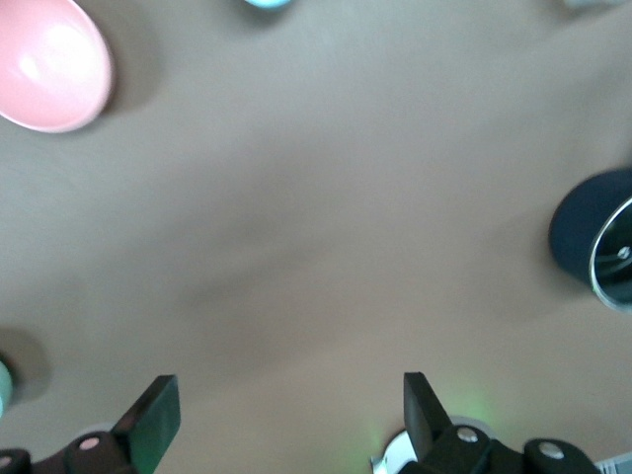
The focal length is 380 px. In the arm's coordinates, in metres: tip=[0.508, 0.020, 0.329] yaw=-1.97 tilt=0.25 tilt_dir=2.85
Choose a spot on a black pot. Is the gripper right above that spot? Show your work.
Black pot: pixel (591, 222)
Spot straight below the gripper: (299, 189)
Error right in the picture ~ 0.344 m
Error up in the picture ~ -0.031 m
Picture right, in the arm's axes = (cos(yaw), sin(yaw)) = (cos(-1.97), sin(-1.97)) = (-0.389, -0.921)
Picture up, in the arm's axes = (-sin(yaw), cos(yaw)) = (0.921, -0.389)
Move = error right * picture right + error up * picture up = 0.344 * (-0.389, -0.921) + (-0.031) * (0.921, -0.389) = (-0.162, -0.305) m
Goal = tip + move = (0.508, 0.020) + (-0.162, -0.305) = (0.346, -0.285) m
Distance to move = sqrt((-0.162)**2 + (-0.305)**2) = 0.345 m
Lined up (within 0.02 m)? 0.345 >= 0.02, so no
